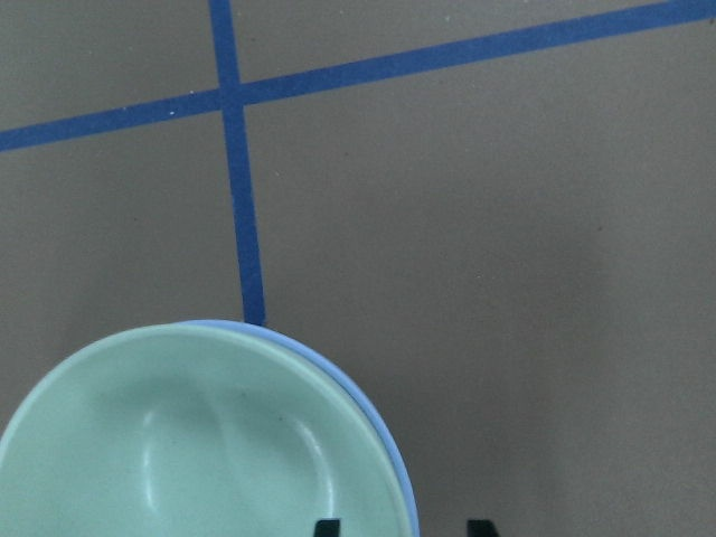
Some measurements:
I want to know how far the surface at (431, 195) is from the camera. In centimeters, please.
~21.6 cm.

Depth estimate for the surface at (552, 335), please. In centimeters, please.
~20.6 cm.

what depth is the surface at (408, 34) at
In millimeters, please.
~220 mm.

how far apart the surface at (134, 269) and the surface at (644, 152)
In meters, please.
~0.223 m.

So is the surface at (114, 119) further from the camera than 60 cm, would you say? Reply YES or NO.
NO.

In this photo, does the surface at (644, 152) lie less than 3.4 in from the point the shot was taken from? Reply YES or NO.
NO.

